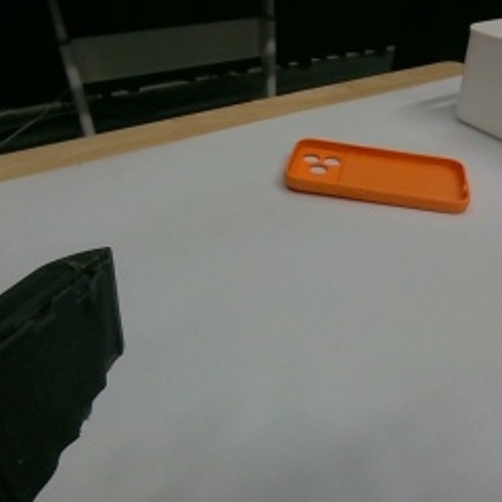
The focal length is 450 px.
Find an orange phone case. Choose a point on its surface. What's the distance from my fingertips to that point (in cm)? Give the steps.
Where the fingertips would meet: at (342, 277), depth ≈ 11.2 cm
Orange phone case: at (339, 170), depth ≈ 39.9 cm
Ahead = object depth − fingertip depth = 39.9 − 11.2 = 28.7 cm
Right of the fingertips ≈ 2.5 cm
Down from the fingertips ≈ -7.7 cm
Total distance = √(ahead² + right² + down²) = √(28.7² + 2.5² + (-7.7)²) = 29.8 cm
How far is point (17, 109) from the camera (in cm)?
186.0
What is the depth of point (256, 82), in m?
2.220
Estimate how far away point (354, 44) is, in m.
2.540
